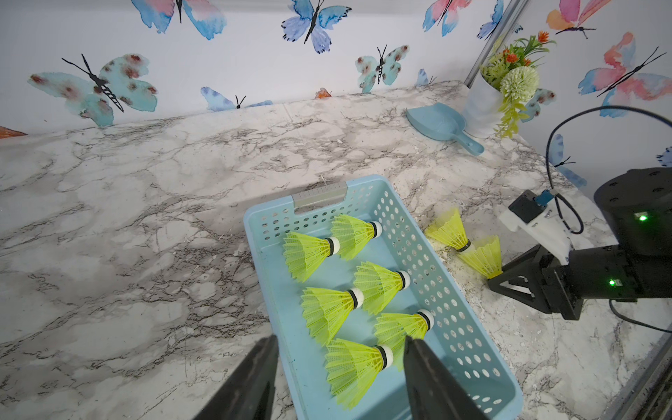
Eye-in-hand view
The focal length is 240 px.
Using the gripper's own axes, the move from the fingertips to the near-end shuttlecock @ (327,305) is 1.4 cm left, 13.0 cm down and 14.3 cm forward.
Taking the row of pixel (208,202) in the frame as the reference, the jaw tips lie below it.
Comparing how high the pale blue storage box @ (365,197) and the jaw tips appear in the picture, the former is higher.
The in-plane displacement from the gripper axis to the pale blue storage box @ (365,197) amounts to 4.1 cm right and 5.6 cm down.
